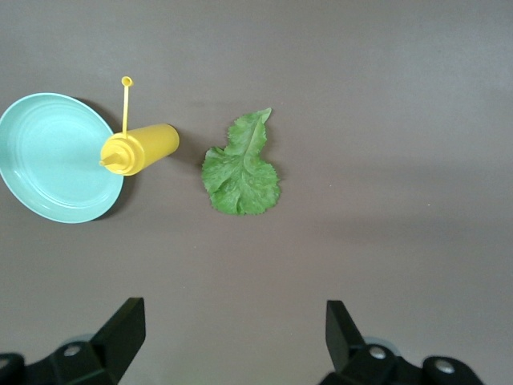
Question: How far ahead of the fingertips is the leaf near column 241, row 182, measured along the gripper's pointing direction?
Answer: 32.0 cm

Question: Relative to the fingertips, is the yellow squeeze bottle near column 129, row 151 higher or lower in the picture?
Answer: higher

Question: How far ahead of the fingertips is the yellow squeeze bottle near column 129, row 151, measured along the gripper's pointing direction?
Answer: 17.8 cm

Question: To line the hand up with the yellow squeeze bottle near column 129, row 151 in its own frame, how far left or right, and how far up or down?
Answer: 12.5 cm to the left, 8.4 cm up

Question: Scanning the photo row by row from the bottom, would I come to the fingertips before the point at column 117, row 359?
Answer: no

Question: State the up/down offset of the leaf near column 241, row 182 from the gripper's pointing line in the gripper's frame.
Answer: 4.0 cm up

